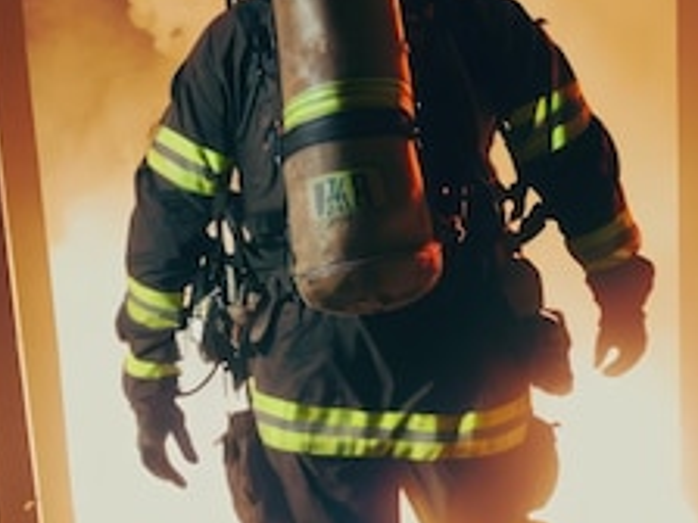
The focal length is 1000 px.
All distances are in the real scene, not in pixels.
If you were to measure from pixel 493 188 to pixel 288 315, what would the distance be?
585 millimetres

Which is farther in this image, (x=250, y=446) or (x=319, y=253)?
(x=250, y=446)

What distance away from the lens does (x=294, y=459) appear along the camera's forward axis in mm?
2352

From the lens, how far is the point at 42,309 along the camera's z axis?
148 inches

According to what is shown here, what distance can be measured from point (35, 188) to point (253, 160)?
173cm

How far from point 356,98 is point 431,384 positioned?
69 centimetres

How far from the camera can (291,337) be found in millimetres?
2322

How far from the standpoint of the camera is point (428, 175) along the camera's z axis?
7.54ft

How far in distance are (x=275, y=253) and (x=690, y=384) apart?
7.32ft

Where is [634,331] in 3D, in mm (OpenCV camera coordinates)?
(749, 185, 2603)

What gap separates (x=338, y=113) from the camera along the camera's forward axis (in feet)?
6.41

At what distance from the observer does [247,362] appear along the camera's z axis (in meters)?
2.50

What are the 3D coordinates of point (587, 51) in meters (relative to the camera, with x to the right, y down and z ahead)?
(1.04, -0.91, 4.37)

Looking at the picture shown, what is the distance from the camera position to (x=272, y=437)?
7.76ft

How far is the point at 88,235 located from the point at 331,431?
2.56 meters

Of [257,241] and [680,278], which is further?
[680,278]

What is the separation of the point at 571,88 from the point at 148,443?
56.8 inches

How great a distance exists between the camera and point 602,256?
2544 mm

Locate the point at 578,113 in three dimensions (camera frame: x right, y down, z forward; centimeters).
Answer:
(57, -36, 246)

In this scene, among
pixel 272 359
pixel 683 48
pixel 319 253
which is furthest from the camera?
pixel 683 48

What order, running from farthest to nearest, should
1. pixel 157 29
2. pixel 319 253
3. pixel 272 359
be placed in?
1. pixel 157 29
2. pixel 272 359
3. pixel 319 253

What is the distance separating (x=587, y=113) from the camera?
8.17 feet
